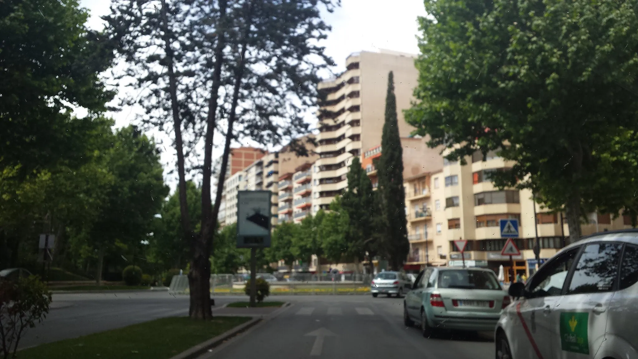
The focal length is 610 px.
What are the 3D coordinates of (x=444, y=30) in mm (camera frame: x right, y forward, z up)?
(4178, 20359, 4967)

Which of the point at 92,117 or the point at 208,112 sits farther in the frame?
the point at 92,117

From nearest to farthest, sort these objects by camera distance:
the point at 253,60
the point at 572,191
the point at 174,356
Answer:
the point at 174,356 < the point at 253,60 < the point at 572,191

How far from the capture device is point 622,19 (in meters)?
16.2

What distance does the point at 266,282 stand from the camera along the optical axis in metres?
27.6

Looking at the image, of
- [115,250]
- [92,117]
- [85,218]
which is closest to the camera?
[92,117]

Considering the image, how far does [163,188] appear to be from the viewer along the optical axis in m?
51.2

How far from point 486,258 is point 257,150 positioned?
180 feet

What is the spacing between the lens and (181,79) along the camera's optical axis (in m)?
16.9

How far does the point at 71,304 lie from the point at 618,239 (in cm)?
2646

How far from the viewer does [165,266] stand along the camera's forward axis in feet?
242

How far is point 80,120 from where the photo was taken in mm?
22828

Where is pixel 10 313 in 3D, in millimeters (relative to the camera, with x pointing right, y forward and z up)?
(-3906, 7742, -1703)

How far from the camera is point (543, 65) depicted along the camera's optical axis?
16812mm

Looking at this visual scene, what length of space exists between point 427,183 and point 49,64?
61007 mm

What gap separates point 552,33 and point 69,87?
1593 cm

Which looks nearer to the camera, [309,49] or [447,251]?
[309,49]

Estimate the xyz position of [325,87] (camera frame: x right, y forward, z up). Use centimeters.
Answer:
(19, 1745, 262)

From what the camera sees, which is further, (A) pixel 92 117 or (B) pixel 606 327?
(A) pixel 92 117

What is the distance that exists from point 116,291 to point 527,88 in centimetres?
3817

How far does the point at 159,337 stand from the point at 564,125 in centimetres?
1223

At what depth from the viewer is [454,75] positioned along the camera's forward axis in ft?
61.1

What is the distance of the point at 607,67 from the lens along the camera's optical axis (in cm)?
1639
